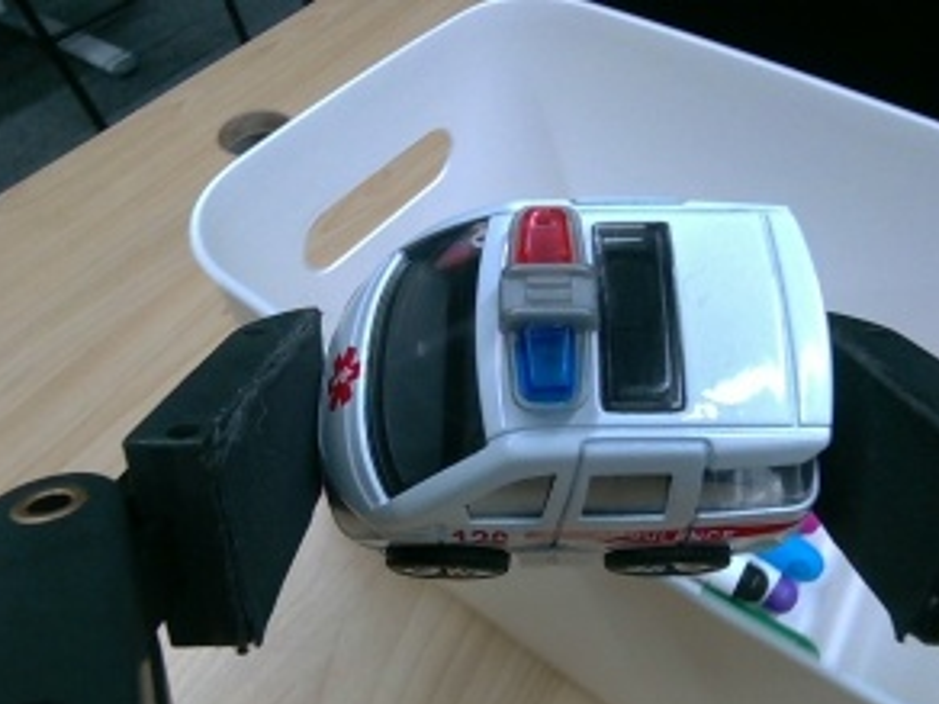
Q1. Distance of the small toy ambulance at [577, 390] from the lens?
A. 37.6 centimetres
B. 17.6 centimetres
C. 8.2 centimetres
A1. C.

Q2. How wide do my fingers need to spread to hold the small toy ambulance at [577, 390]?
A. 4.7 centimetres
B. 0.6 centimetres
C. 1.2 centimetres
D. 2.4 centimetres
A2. A.

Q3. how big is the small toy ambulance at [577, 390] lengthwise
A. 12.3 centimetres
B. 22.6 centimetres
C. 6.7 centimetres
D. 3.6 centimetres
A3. C.

